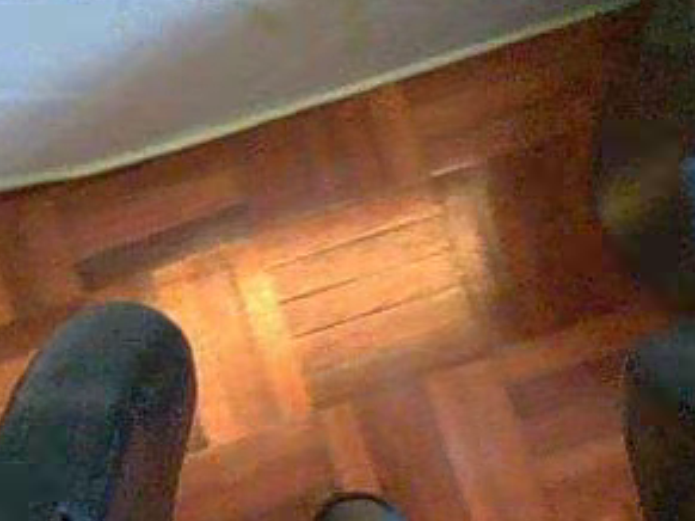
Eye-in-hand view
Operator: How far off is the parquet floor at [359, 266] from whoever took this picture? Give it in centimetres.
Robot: Around 64.4 centimetres.
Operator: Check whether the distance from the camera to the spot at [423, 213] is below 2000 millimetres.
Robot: yes
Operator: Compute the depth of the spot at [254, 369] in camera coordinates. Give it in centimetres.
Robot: Somewhere near 64.1 centimetres.
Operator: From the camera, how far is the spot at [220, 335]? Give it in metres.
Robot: Around 0.643 metres.
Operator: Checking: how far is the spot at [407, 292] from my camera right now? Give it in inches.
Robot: Somewhere near 25.3 inches.
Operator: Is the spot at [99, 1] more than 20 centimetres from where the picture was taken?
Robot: yes
